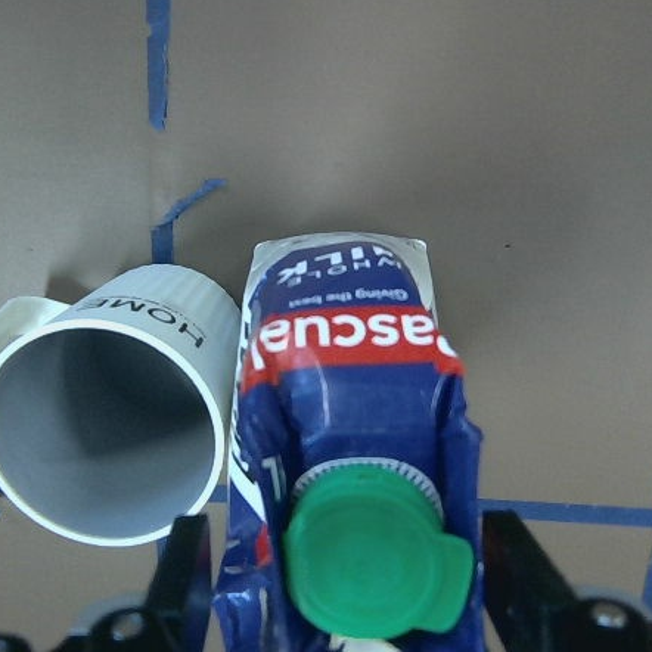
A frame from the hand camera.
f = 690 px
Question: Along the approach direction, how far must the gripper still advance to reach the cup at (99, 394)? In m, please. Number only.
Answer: 0.148

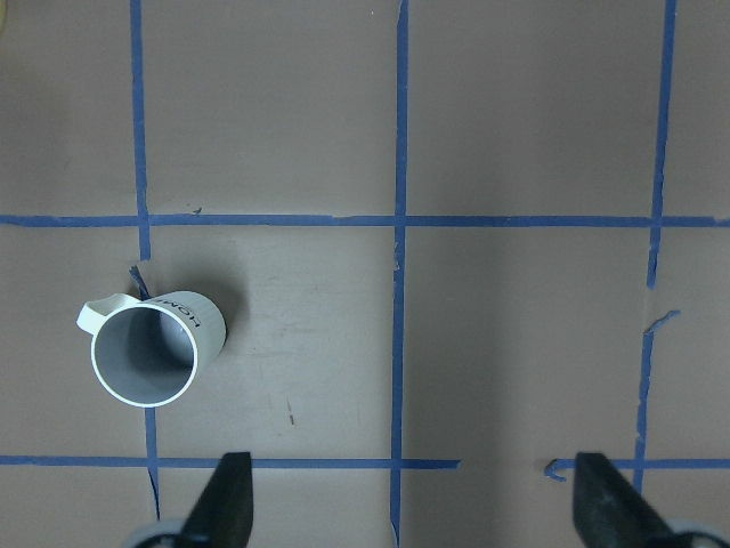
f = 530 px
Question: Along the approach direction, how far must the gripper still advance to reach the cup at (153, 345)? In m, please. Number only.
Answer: 0.336

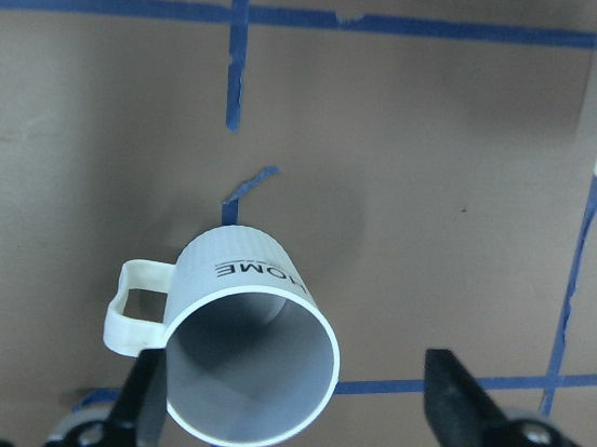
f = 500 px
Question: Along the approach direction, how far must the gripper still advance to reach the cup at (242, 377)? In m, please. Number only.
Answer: 0.114

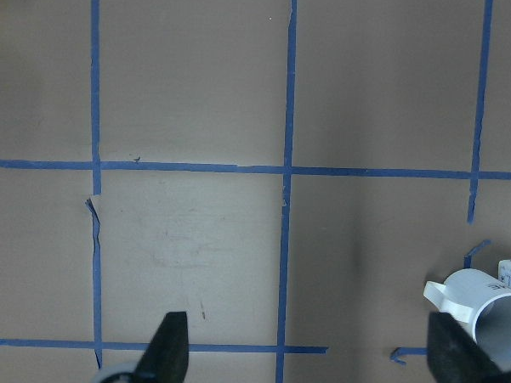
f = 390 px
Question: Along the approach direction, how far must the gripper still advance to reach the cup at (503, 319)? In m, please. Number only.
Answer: 0.315

